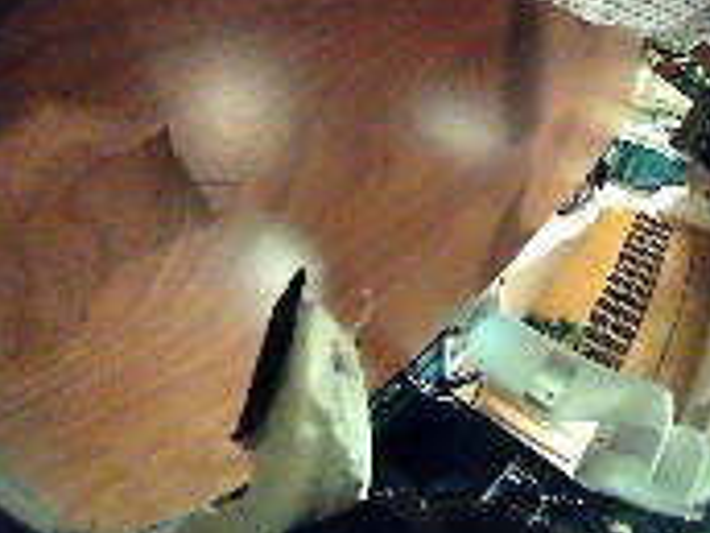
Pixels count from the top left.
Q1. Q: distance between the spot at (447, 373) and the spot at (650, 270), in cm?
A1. 562.0 centimeters

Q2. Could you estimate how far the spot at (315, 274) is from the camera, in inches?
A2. 4.9 inches

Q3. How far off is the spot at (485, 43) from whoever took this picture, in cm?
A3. 10.5 centimeters

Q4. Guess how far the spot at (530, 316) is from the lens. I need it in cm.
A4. 441.9 centimeters

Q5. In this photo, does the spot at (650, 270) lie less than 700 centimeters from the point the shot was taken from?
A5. Yes

